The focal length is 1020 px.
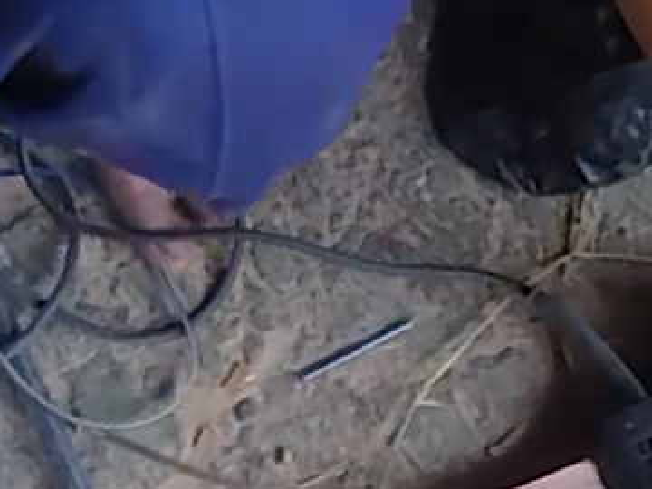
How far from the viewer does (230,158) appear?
0.274m

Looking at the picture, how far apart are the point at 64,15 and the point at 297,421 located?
0.398 metres

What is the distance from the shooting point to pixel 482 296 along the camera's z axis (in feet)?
2.094

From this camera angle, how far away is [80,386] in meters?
0.582

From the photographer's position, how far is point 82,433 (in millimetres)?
569

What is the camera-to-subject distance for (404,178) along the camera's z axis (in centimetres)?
65.8

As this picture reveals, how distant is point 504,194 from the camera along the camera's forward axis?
0.659 meters

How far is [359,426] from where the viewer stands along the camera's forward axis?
604 millimetres

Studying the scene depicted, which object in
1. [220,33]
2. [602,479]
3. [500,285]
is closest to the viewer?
[220,33]

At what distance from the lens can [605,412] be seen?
599 mm

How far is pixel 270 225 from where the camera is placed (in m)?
0.631

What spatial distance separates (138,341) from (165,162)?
0.332m

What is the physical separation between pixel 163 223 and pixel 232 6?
1.217ft

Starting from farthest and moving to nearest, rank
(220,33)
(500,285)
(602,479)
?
(500,285)
(602,479)
(220,33)

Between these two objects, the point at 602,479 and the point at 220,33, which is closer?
the point at 220,33

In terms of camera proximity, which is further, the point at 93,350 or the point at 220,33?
the point at 93,350

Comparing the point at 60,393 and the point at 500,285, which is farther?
the point at 500,285

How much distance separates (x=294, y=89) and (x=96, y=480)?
0.370 meters

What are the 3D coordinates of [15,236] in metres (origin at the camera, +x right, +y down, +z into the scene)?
(-0.188, -0.006, 0.607)

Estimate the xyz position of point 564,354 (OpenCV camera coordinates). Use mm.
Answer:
(140, 66, 629)

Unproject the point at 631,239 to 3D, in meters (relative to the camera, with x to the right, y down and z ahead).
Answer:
(0.184, 0.000, 0.665)

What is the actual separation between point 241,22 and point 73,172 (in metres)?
0.402

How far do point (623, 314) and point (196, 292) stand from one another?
252 mm
